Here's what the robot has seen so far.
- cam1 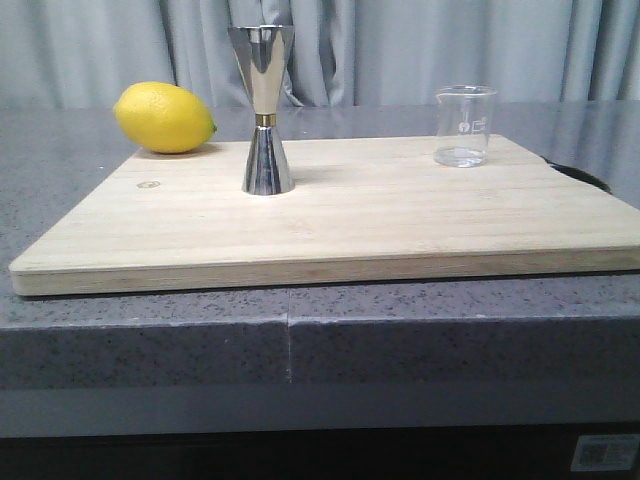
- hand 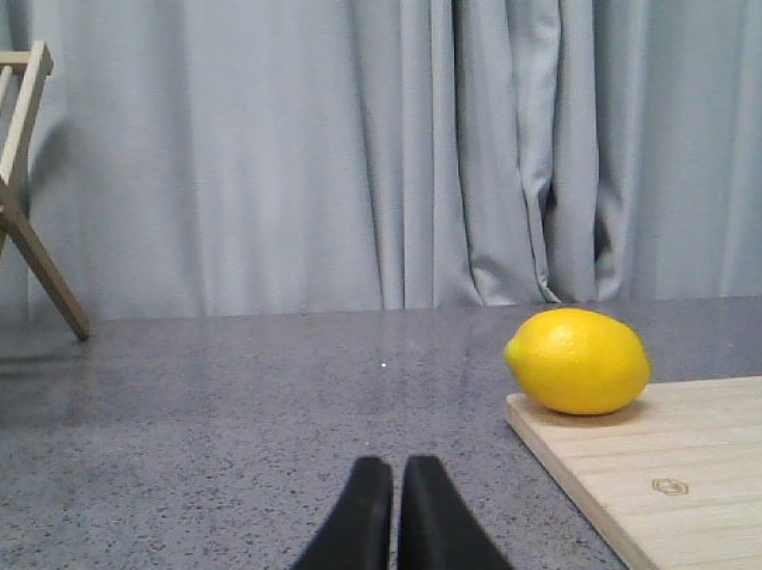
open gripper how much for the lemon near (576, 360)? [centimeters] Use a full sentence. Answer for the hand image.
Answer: The lemon near (576, 360) has a width of 8.6 cm.
